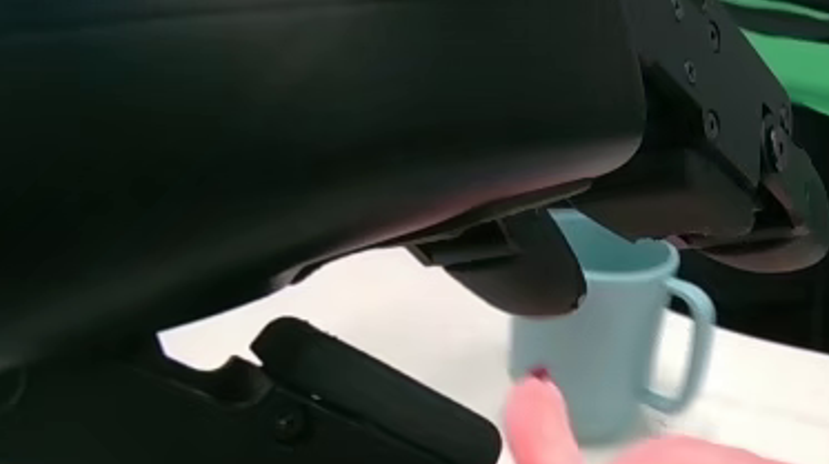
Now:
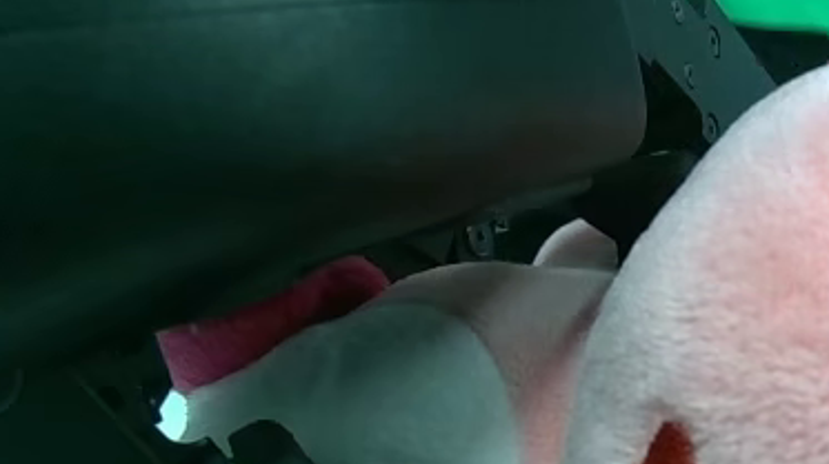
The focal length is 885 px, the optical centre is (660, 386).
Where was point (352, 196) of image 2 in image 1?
on the gripper
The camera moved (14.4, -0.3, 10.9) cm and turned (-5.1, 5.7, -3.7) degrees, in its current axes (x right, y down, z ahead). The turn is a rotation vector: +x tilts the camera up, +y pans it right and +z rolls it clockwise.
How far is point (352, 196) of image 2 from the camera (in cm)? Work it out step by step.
Same point in image 1: it moves with the camera, so can't triangulate
Depth by eye: about 6.7 cm
